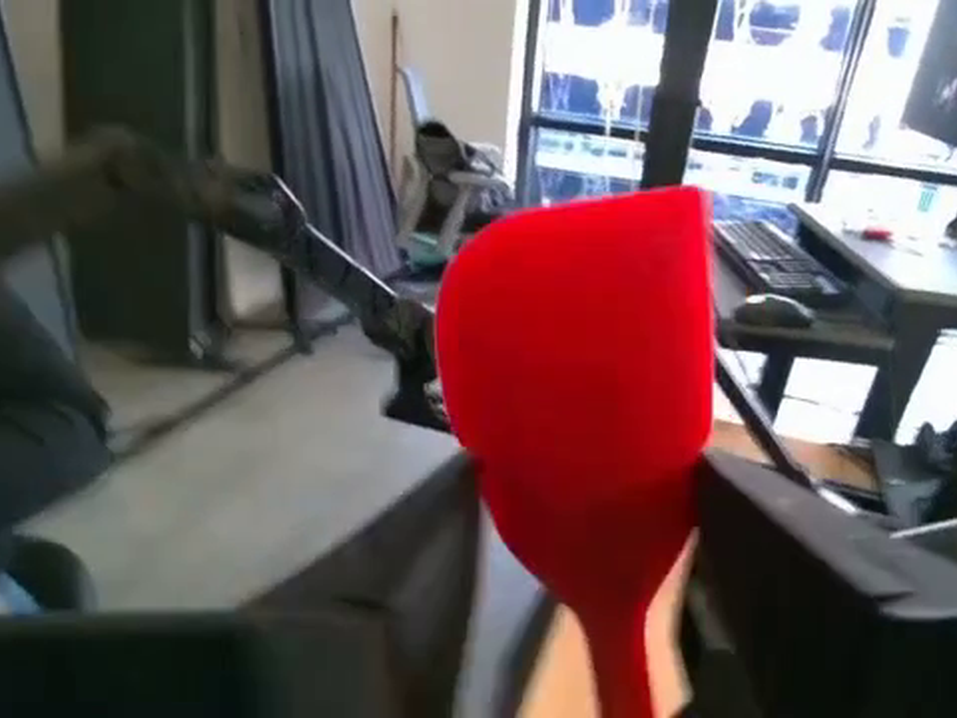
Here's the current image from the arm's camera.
[request] Does the hand have to go higher or lower in its camera image to point at the red spatula at 573,330?
[reply] up
[request] Estimate the left/right move needed to align the gripper with the red spatula at 573,330. Give it in cm.
[reply] 0.5 cm left
